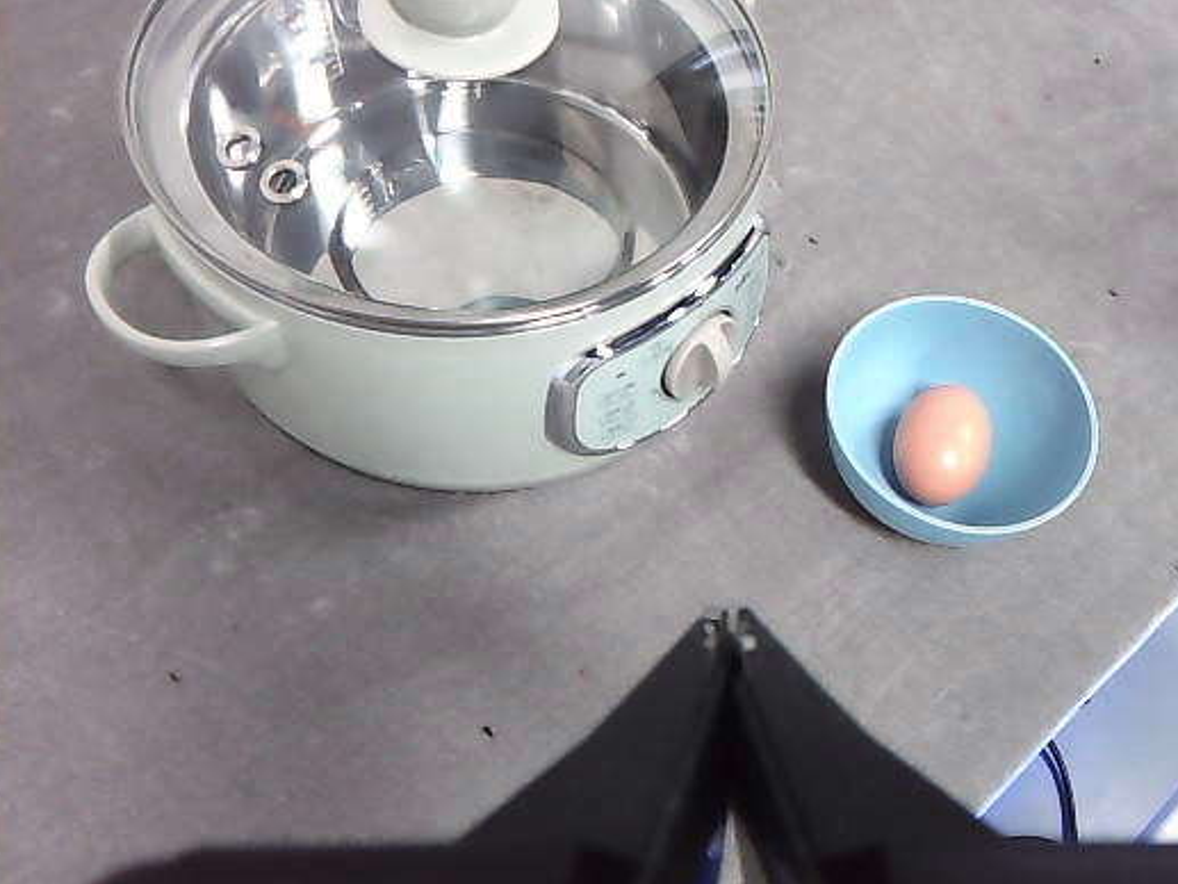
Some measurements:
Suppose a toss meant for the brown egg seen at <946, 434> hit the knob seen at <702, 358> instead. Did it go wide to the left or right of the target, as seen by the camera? left
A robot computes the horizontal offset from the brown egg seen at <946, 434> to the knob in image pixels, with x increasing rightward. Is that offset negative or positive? negative
